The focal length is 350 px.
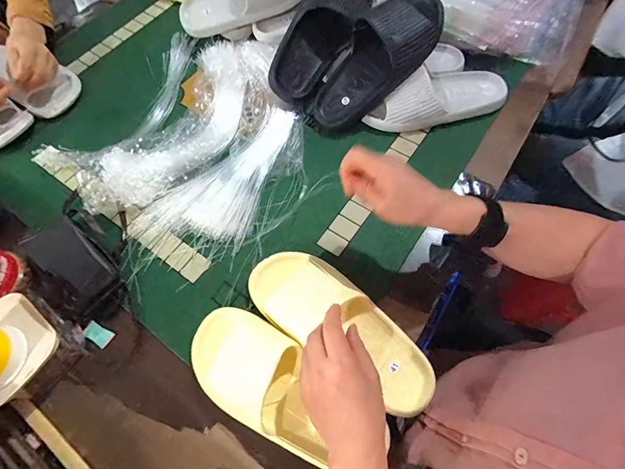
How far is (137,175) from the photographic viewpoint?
547 millimetres

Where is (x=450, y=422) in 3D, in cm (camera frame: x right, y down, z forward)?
(15.1, 20.3, 38.0)

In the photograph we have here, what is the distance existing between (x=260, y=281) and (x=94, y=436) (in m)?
0.271

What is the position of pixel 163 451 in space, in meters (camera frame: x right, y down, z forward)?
(-0.177, 0.257, 0.432)

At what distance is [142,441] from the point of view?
17.26 inches

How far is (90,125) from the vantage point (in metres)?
0.663

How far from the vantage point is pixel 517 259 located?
427mm

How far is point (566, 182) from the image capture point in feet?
2.176

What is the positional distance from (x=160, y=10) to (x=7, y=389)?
30.48 inches

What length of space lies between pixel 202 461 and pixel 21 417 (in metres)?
0.234

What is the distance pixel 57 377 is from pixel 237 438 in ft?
0.828

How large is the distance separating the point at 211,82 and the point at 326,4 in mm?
246

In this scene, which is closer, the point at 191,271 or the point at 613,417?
the point at 613,417

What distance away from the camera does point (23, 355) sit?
427 mm

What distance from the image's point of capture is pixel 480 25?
2.024 ft

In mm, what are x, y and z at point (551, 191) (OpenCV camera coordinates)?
(481, -88, 680)

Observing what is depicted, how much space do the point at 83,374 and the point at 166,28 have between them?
68.7cm

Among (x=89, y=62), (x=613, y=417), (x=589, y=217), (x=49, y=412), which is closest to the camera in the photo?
(x=613, y=417)

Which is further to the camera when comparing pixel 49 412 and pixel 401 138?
pixel 401 138

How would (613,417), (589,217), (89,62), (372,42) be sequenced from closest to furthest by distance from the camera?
(613,417) < (589,217) < (372,42) < (89,62)

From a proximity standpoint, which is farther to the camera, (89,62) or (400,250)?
(89,62)

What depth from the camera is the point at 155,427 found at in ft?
1.458

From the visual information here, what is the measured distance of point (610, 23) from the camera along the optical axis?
517 mm
